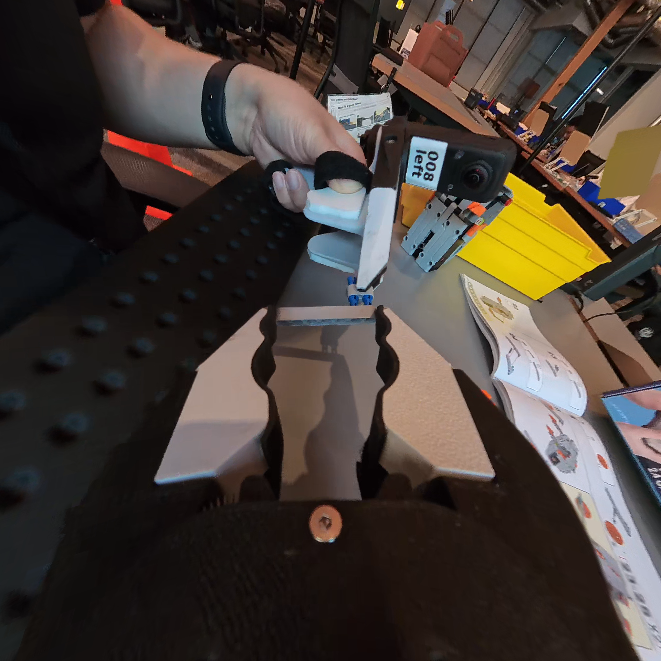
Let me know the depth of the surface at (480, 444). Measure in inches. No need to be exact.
3 inches
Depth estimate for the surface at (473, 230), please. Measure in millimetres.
318 millimetres
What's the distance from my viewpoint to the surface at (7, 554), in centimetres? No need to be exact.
9 centimetres
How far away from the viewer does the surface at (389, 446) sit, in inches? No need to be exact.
3 inches
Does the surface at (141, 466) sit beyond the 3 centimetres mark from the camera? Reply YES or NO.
YES
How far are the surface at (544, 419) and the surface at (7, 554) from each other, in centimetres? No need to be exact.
35 centimetres
